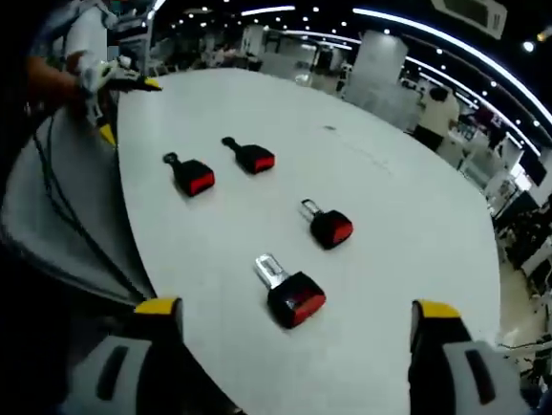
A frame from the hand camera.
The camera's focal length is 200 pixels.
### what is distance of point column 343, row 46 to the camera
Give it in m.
3.615 m

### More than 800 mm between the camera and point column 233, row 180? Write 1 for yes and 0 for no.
0

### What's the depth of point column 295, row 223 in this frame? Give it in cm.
35.0 cm

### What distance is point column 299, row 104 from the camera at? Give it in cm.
111.7 cm

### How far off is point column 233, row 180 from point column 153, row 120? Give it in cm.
55.1 cm

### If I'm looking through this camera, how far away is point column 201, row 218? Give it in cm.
31.9 cm

